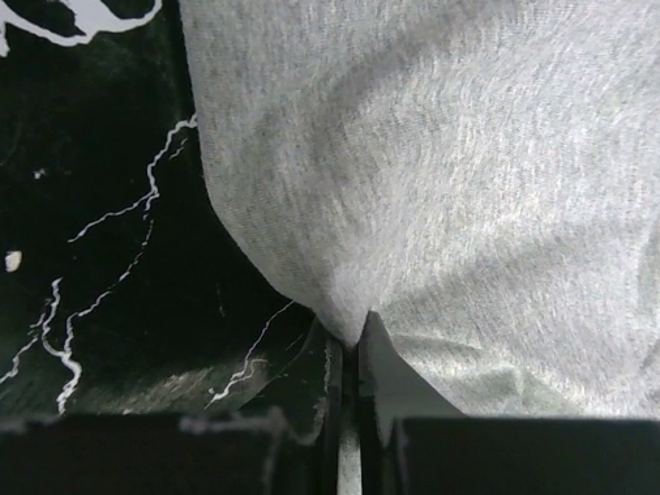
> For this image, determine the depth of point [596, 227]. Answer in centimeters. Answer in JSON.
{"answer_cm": 17.7}
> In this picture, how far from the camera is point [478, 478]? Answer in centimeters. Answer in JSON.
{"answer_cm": 3.2}
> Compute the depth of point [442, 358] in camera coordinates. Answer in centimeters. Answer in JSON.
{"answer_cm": 15.4}
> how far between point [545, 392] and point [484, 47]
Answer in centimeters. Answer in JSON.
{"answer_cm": 11.6}
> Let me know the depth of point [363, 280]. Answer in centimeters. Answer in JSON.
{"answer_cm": 13.5}
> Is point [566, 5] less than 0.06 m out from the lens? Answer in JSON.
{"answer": false}
